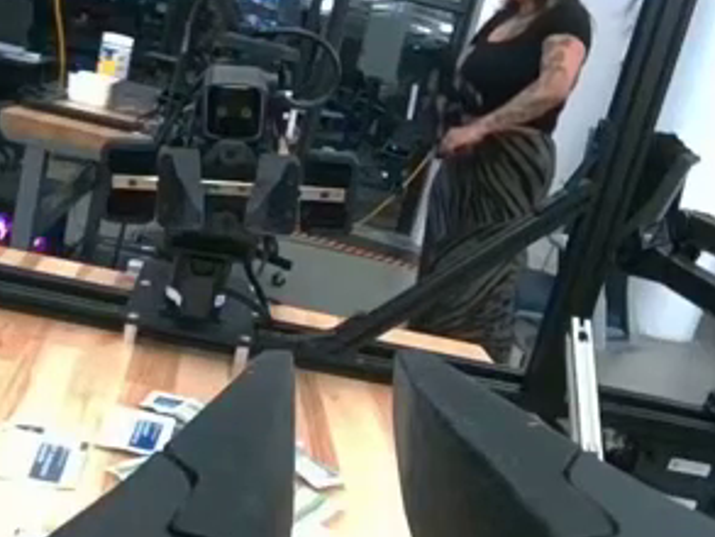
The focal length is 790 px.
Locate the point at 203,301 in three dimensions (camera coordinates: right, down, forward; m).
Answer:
(-0.146, 0.031, 0.737)

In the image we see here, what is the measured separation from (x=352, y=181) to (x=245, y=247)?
17.5 cm

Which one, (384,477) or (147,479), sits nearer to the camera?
(147,479)

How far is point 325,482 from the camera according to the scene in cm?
56.8

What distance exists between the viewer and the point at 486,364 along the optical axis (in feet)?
2.823

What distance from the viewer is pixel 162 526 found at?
0.060 metres

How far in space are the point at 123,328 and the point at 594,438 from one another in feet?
1.456

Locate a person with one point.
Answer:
(503,101)

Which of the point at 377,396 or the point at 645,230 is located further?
the point at 645,230

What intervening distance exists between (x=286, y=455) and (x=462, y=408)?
20mm

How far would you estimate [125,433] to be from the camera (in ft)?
1.816

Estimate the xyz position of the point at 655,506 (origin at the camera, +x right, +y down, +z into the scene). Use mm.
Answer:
(24, 19, 67)

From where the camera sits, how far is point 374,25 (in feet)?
14.754

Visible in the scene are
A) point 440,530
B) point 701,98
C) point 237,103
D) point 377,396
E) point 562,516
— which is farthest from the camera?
point 701,98

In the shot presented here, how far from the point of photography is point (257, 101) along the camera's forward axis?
57.0 cm

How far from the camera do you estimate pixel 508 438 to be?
0.080 meters

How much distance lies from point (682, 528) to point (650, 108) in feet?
2.428

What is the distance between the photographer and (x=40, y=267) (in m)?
0.825
